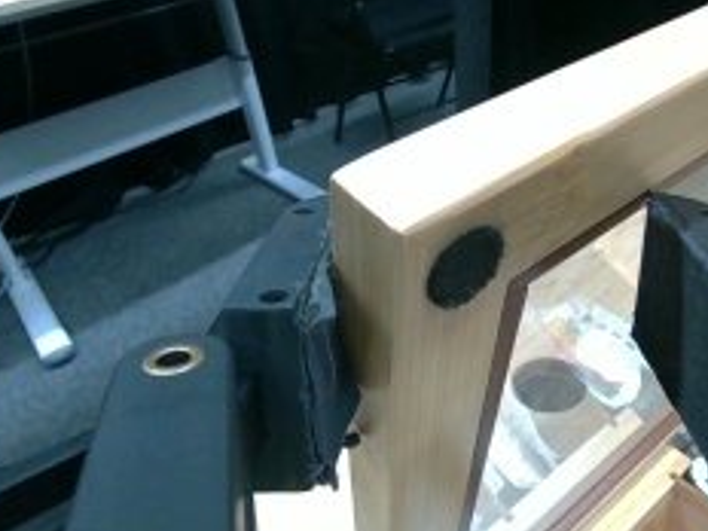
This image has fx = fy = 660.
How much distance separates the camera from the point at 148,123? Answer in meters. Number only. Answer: 1.90
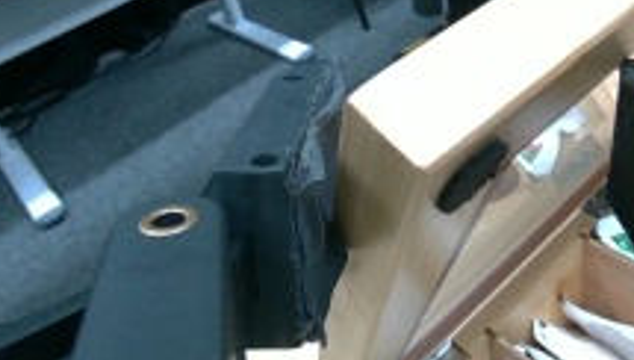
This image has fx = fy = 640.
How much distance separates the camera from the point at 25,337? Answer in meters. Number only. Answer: 0.07
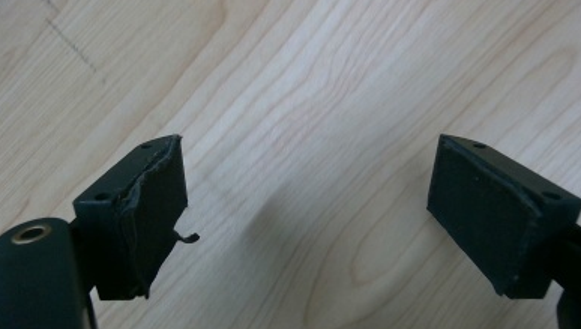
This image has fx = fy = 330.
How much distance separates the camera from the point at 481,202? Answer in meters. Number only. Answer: 0.08
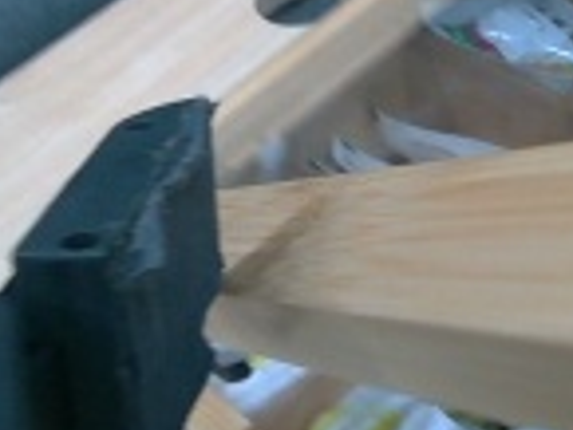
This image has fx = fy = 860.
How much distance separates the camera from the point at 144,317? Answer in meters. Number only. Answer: 0.08
